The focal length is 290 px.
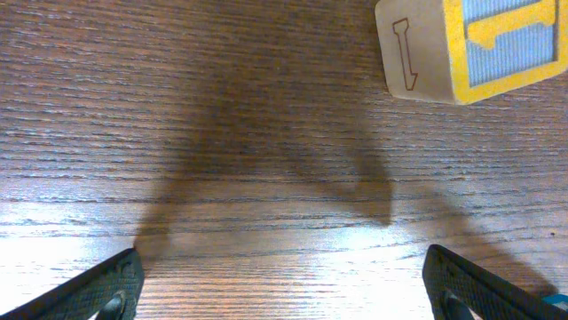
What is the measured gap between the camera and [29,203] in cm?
8.7

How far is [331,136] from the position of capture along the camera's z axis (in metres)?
0.095

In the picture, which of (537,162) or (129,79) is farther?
(537,162)

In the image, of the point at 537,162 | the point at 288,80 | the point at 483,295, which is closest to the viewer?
the point at 483,295

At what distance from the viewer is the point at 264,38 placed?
0.085 m

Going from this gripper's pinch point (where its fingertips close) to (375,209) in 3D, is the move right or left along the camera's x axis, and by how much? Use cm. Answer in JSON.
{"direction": "right", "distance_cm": 3.4}

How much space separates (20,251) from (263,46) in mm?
99

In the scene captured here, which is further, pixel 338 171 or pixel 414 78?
pixel 338 171

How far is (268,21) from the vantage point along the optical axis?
0.275ft

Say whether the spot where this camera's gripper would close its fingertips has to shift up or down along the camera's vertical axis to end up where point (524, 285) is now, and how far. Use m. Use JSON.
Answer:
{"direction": "down", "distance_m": 0.022}

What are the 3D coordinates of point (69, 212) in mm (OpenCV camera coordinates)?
(-68, 16, 89)

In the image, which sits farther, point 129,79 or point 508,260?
point 508,260

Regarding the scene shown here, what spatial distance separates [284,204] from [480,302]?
0.059 m

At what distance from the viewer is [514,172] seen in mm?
110

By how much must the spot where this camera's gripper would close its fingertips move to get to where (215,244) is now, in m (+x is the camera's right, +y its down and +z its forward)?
(-0.023, -0.005, 0.004)

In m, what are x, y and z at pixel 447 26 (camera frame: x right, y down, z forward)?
(0.035, -0.029, 0.062)

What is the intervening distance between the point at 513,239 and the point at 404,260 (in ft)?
0.160

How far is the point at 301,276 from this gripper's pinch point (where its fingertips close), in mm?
17

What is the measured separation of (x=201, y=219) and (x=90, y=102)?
0.048 meters

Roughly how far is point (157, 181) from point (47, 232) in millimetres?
38

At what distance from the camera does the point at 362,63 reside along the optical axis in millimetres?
91

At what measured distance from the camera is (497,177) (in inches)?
4.30

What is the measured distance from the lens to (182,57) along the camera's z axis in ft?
0.271

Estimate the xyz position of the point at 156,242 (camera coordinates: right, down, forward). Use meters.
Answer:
(-0.043, 0.027, 0.096)

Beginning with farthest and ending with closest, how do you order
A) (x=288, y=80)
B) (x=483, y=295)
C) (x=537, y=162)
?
(x=537, y=162)
(x=288, y=80)
(x=483, y=295)

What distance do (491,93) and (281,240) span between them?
75 millimetres

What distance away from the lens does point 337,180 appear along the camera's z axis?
0.100 m
